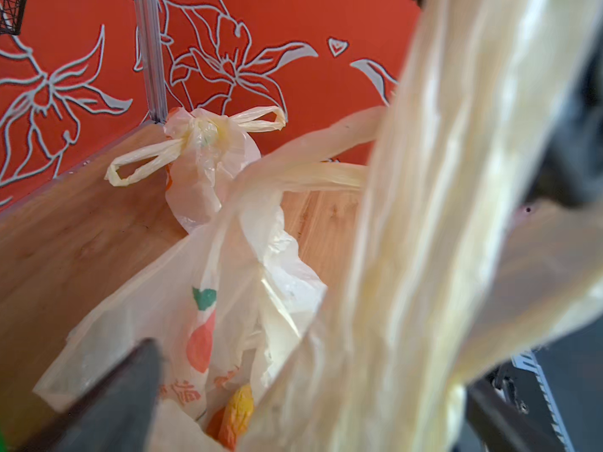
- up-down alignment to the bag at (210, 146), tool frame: down by 5cm
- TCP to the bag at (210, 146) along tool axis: 34cm
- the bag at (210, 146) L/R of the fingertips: left
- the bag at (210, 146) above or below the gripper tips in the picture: above
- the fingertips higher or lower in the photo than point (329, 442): higher
